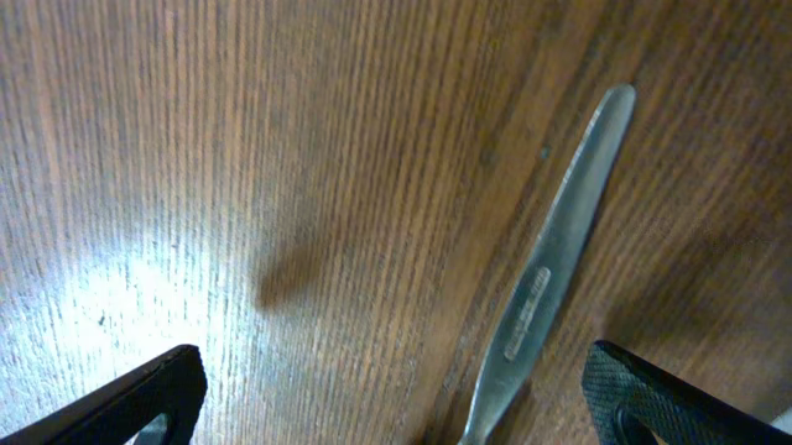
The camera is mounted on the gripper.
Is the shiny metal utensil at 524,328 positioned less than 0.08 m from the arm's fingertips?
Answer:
Yes
